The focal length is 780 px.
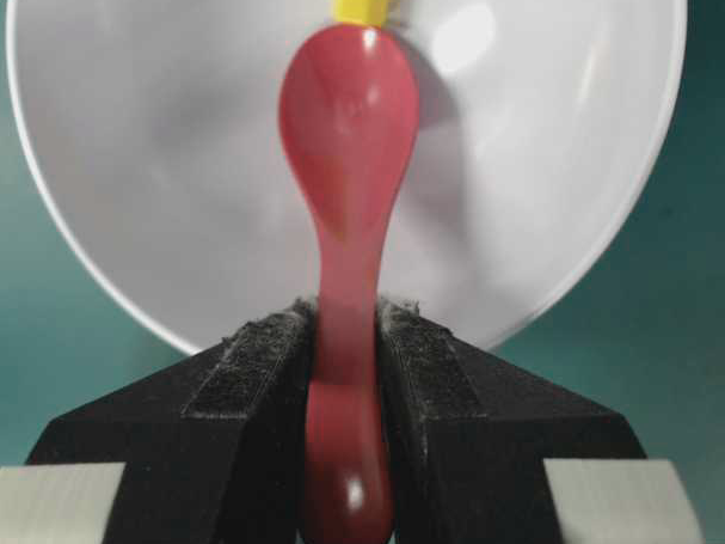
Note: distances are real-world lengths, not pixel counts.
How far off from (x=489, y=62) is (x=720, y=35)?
0.198ft

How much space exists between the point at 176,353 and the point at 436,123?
0.123 meters

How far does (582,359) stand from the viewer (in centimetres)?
23.2

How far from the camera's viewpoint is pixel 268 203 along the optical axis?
0.692 ft

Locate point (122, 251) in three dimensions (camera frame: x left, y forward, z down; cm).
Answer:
(5.9, 19.1, -0.5)

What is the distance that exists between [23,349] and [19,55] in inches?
5.60

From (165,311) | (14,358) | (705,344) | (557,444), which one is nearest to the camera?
(557,444)

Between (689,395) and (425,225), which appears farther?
(689,395)

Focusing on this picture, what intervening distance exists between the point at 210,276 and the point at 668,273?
4.98 inches

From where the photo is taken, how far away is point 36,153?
17.9 cm

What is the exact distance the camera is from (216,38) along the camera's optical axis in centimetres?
21.1

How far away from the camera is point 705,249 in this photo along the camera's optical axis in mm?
214

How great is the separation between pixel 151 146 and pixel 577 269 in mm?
113

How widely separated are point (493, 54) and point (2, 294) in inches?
7.66

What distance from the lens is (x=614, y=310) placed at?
0.226 metres

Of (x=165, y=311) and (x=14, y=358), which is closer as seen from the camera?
(x=165, y=311)

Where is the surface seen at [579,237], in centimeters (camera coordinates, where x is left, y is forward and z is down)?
(-4.5, 16.0, -0.7)

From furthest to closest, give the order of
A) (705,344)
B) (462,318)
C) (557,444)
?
1. (705,344)
2. (462,318)
3. (557,444)

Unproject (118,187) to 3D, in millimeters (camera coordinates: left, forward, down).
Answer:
(61, 195, -21)

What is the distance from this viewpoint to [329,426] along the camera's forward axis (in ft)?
0.476

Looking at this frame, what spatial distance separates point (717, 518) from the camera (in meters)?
0.231

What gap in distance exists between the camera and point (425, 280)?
0.607 ft

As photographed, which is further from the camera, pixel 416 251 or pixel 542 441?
pixel 416 251
